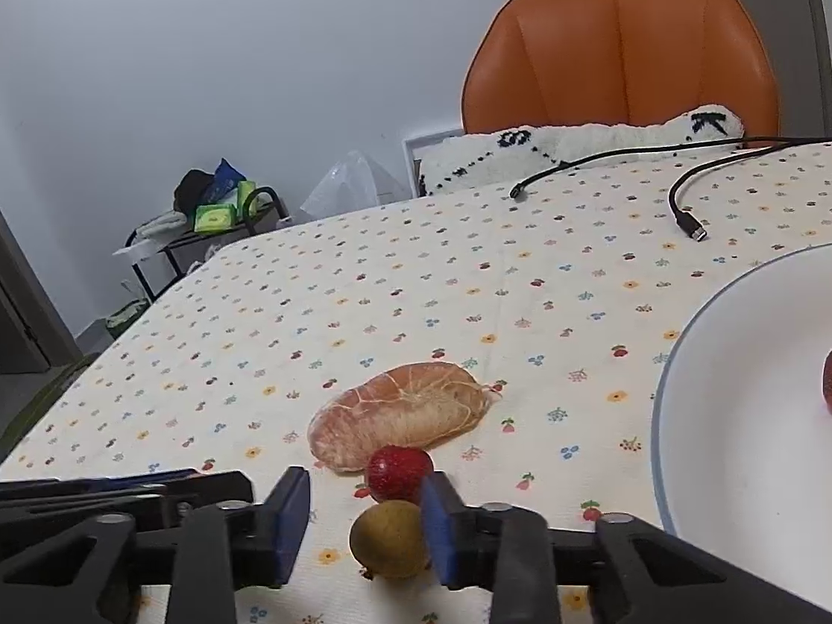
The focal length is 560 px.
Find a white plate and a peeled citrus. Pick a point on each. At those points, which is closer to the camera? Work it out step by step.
White plate: at (668, 394), depth: about 14.5 cm
Peeled citrus: at (399, 416), depth: about 22.3 cm
Comparison: 14.5 < 22.3
Closer to the camera: white plate
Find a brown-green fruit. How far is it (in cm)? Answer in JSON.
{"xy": [391, 539], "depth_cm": 14.7}
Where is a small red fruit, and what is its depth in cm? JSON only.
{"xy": [397, 473], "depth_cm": 18.6}
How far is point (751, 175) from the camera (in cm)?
31.5
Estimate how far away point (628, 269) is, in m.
0.28
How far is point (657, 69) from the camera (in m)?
0.63
